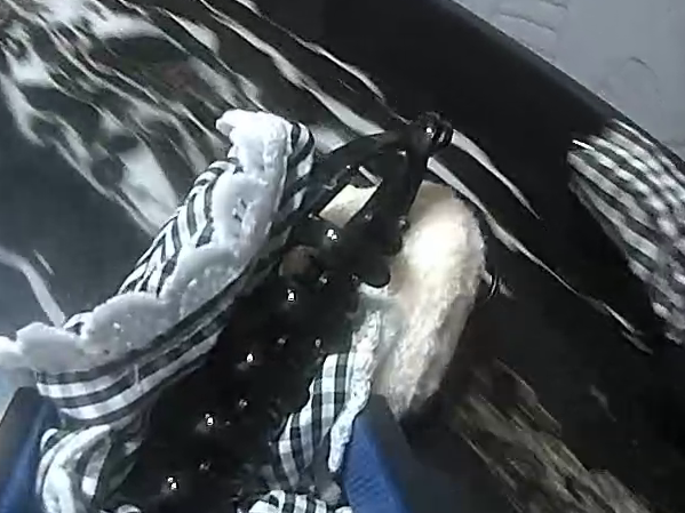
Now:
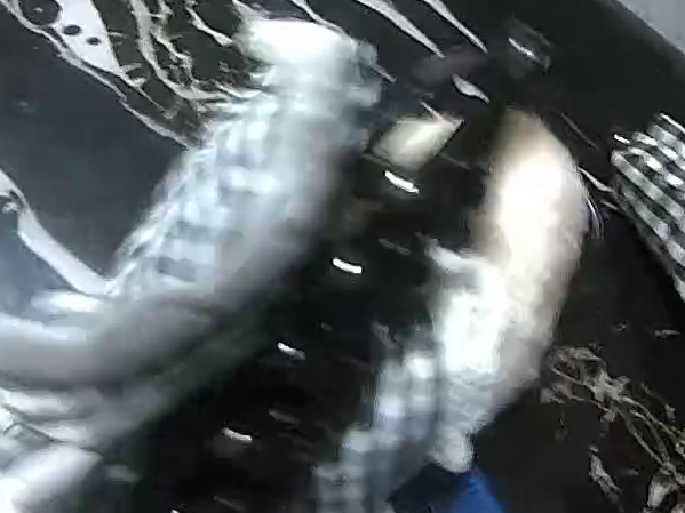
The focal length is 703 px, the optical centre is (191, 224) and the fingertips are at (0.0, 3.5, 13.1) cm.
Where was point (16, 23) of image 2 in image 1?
[86, 184]
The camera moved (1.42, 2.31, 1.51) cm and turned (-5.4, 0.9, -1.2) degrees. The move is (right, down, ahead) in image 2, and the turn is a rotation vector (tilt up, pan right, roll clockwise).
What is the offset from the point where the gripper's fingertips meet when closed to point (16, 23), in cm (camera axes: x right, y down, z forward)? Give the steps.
In image 1: (86, 184)
Lens distortion: too large to triangulate
Depth ~ 17.3 cm
Right of the camera ~ -4.5 cm
Down from the camera ~ -5.2 cm
Offset = (right, down, depth) - fingertips = (-4.5, -5.2, 17.3) - (0.0, 3.5, 13.1) = (-4.5, -8.7, 4.2) cm
Between the fingers? no
